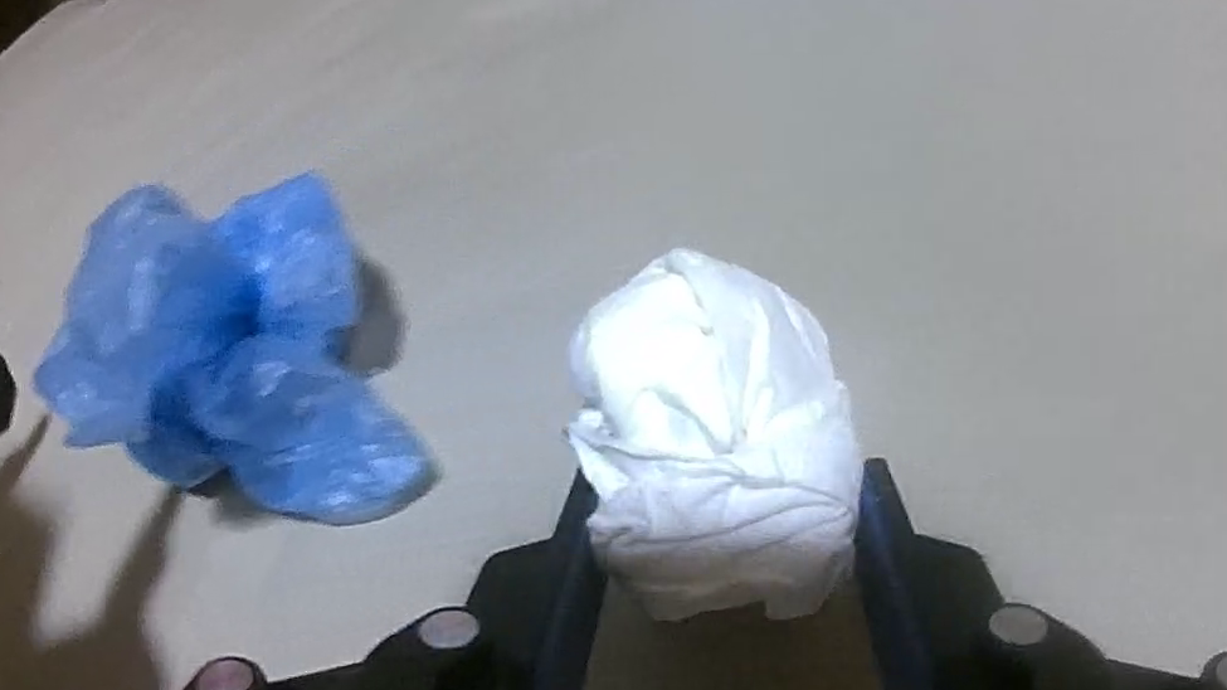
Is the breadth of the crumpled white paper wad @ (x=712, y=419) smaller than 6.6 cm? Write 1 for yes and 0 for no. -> 1
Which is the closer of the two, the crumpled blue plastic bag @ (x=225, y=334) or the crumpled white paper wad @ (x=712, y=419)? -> the crumpled white paper wad
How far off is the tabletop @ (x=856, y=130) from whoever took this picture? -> 20.1 cm
